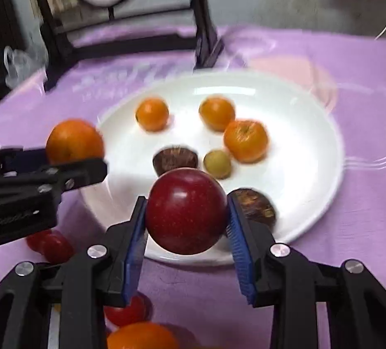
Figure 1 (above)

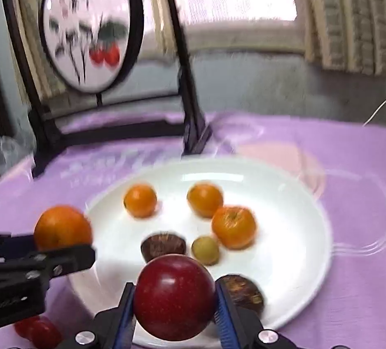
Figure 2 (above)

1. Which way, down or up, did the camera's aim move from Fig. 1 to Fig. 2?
up
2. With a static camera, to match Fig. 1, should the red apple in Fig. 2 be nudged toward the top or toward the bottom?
toward the top
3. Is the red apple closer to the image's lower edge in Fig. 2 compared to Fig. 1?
yes
